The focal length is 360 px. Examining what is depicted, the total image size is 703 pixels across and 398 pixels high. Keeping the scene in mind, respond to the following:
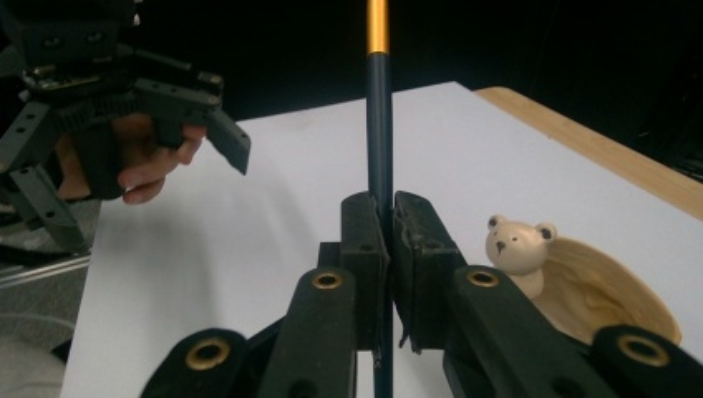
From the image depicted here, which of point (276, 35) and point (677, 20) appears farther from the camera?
point (677, 20)

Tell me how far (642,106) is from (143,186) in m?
1.597

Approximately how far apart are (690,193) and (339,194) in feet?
1.210

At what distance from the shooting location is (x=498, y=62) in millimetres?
1284

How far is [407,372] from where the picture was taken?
0.716ft

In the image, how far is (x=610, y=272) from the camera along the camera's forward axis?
18.6cm

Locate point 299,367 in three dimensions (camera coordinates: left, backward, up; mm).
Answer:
(7, -49, -23)

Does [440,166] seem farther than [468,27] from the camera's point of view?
No

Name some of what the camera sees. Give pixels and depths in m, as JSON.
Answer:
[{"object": "pencil", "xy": [380, 106], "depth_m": 0.097}, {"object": "bear", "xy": [518, 244], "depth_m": 0.165}]

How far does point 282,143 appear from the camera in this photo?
0.436 metres

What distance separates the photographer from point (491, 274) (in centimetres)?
7.0

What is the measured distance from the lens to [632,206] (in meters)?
0.336

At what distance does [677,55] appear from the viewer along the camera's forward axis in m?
1.147

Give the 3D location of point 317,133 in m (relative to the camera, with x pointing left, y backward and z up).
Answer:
(0.041, -0.455, 0.084)

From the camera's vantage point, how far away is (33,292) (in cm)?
109.8

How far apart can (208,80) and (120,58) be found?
5.0 cm

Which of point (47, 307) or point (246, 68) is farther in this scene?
point (47, 307)

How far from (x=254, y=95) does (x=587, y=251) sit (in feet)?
2.546
